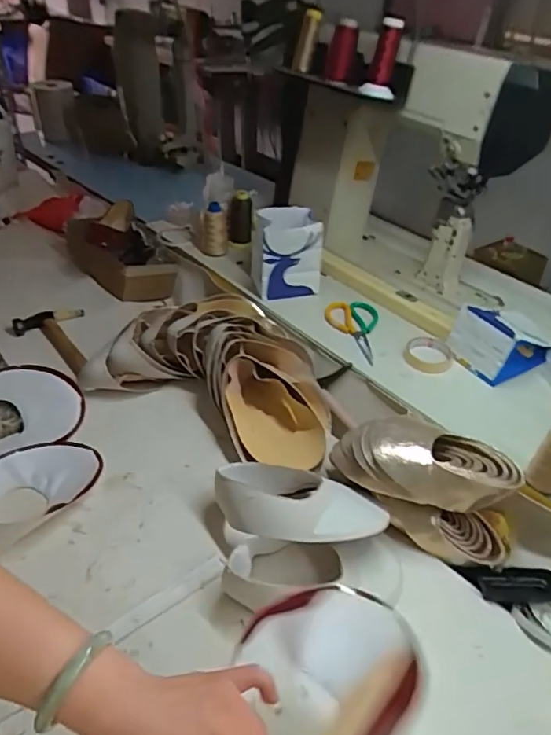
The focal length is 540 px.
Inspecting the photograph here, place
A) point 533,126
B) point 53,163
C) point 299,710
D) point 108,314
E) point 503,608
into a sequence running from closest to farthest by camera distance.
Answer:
point 299,710
point 503,608
point 533,126
point 108,314
point 53,163

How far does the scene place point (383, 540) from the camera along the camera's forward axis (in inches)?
29.57

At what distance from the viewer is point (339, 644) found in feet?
1.537

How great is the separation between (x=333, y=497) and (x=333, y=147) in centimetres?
83.2

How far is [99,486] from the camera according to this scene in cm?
80.0

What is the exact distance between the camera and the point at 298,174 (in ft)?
4.318

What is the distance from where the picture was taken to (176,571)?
711mm

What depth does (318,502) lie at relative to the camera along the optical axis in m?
0.696

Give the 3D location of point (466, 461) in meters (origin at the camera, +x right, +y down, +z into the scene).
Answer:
(0.264, 0.130, 0.736)

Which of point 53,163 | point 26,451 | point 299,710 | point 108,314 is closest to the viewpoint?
point 299,710

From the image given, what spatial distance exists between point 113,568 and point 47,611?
35.3cm

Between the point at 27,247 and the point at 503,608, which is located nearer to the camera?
the point at 503,608

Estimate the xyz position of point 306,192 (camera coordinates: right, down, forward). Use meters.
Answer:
(0.076, -0.429, 1.337)

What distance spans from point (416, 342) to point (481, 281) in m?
0.316

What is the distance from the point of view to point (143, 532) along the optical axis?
29.70 inches

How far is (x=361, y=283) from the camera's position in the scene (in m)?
1.169

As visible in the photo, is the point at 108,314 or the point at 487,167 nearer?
the point at 487,167

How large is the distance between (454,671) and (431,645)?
0.120 feet

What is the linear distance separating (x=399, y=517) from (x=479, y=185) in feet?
2.216

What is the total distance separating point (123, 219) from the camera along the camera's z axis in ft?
4.558

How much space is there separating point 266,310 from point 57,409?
43.2 cm

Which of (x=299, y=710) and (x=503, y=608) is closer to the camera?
(x=299, y=710)

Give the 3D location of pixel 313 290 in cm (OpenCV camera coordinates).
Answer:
(8.0, -16.3, 114.3)
